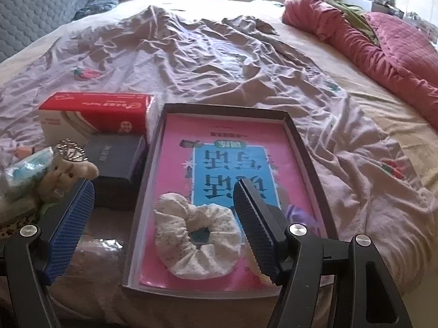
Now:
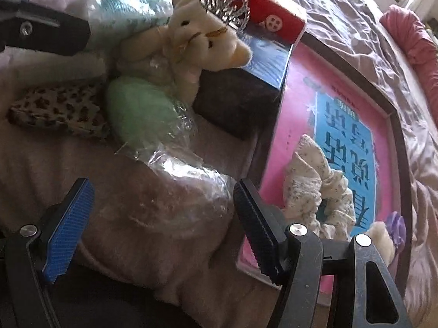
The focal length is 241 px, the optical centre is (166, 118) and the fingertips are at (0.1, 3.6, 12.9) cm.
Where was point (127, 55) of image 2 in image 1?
[41, 193]
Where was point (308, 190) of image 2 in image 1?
[167, 230]
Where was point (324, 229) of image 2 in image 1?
[200, 249]
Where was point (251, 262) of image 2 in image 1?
[155, 285]
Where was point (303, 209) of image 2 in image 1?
[170, 242]
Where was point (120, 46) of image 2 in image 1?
[35, 190]
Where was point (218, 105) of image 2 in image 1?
[107, 197]
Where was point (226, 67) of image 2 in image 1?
[88, 180]
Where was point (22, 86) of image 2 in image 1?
out of view
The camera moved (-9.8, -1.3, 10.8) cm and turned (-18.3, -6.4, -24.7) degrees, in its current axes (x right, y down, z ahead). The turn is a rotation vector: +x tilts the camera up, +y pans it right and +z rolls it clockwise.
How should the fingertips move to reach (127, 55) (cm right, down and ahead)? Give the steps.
In image 1: (41, 193)
Lens distortion: too large to triangulate
Depth ≈ 15.7 cm
Right of the camera = (x − centre x) × depth / focal length = (127 − 166) × 15.7 / 241 = -2.5 cm
Down from the camera = (y − centre y) × depth / focal length = (55 − 118) × 15.7 / 241 = -4.1 cm
From the fingertips = (right, down, depth) − fingertips = (-2.5, -4.1, 15.7) − (0.1, 3.6, 12.9) = (-2.6, -7.7, 2.8) cm
Between the fingers? no
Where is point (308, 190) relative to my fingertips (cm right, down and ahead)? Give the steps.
In image 1: (167, 230)
Lens distortion: too large to triangulate
Depth ≈ 13.4 cm
Right of the camera ≈ 9.4 cm
Down from the camera ≈ 4.8 cm
From the fingertips = (right, down, depth) − fingertips = (9.4, 4.8, 13.4) − (0.1, 3.6, 12.9) = (9.3, 1.2, 0.5) cm
Between the fingers? no
